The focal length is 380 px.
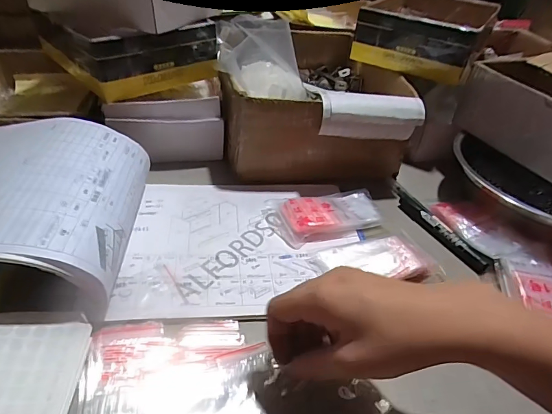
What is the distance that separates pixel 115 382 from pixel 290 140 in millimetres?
331

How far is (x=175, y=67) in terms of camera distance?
0.520 metres

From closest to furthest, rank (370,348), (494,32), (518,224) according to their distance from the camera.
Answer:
(370,348), (518,224), (494,32)

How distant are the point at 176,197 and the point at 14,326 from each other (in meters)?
0.225

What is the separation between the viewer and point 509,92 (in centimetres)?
48.1

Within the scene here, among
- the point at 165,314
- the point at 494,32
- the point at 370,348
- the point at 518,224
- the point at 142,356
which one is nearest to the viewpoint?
the point at 370,348

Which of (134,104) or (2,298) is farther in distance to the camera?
(134,104)

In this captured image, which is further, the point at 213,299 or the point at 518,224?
the point at 518,224

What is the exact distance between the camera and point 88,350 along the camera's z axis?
30.7 centimetres

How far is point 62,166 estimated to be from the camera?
37.0 centimetres

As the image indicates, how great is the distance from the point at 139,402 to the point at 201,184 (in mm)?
294

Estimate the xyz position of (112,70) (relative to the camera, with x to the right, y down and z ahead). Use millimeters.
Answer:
(-202, -169, 476)

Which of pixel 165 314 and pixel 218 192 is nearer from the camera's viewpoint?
pixel 165 314

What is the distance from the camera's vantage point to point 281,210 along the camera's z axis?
465 mm

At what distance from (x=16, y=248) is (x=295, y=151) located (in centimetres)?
32.8

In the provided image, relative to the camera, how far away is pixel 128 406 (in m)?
0.278

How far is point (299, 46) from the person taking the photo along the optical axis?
2.389ft

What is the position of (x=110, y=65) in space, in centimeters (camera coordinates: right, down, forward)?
(-20.3, -17.4, 47.1)

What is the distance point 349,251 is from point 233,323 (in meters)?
0.147

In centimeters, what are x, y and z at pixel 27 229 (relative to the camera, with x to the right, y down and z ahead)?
(-19.6, 1.8, 30.2)

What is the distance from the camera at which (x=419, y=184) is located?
1.863 feet

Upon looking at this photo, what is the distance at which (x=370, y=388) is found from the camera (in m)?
0.315

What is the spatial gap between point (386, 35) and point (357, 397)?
48.2 cm
